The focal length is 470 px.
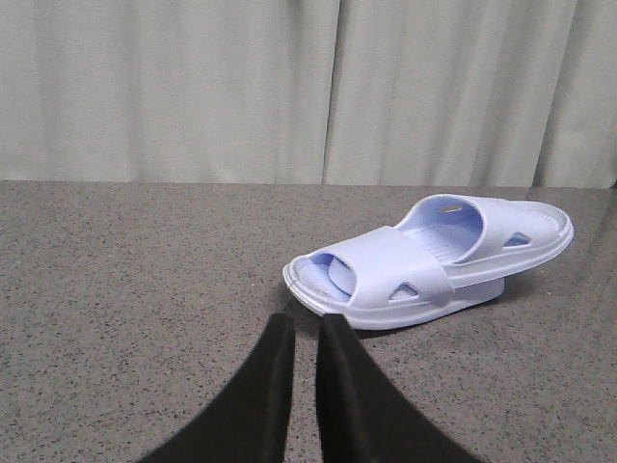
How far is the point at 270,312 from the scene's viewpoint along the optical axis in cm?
39.9

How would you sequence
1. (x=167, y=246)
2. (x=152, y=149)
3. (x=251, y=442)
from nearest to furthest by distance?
(x=251, y=442) → (x=167, y=246) → (x=152, y=149)

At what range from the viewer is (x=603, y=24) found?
74.8 cm

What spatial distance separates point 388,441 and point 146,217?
1.636 feet

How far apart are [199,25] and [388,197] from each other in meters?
0.339

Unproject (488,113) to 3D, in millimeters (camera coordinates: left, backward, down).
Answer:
(-279, -743, -154)

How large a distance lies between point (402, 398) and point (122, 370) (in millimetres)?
289

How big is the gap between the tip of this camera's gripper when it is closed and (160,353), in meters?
0.255

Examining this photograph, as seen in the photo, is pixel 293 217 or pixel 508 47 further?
pixel 508 47

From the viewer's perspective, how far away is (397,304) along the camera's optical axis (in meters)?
0.379

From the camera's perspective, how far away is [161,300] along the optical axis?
39.4cm

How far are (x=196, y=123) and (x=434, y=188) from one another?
377 mm

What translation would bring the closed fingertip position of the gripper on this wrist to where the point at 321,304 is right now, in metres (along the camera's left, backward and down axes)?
(-0.010, -0.241, 0.036)

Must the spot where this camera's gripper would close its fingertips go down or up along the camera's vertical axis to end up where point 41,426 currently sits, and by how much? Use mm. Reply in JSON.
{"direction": "down", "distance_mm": 89}

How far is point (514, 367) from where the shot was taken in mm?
378

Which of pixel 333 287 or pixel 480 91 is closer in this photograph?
pixel 333 287

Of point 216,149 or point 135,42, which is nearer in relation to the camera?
point 135,42

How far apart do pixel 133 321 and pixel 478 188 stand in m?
0.597

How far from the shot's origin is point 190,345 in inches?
13.79

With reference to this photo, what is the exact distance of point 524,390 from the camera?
356mm

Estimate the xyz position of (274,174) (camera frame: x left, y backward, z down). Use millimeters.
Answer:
(50, -676, -54)

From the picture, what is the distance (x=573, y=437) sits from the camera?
32.0 centimetres

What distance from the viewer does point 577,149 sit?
83.7cm

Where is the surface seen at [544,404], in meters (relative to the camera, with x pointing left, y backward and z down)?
(-0.169, -0.345, 0.138)

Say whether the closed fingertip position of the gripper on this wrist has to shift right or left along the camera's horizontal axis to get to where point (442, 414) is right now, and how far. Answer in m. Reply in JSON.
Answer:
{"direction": "right", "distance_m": 0.091}

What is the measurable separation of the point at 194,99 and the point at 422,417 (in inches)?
23.02

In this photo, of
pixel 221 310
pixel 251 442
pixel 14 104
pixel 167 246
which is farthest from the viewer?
pixel 14 104
